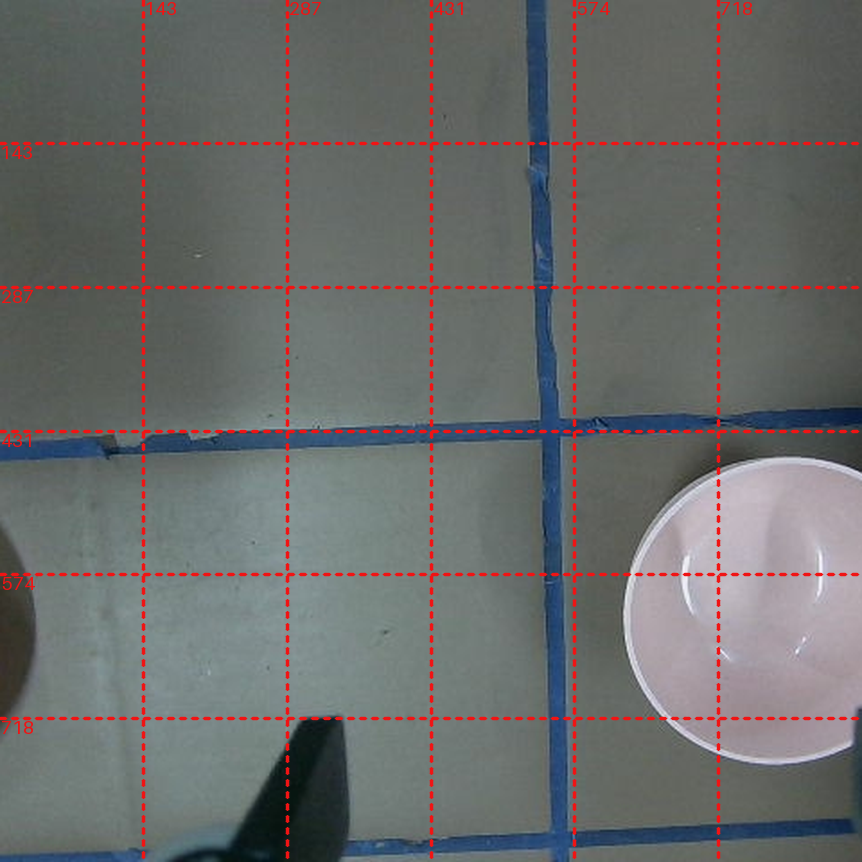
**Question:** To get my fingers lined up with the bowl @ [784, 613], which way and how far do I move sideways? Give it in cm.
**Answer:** 12.5 right

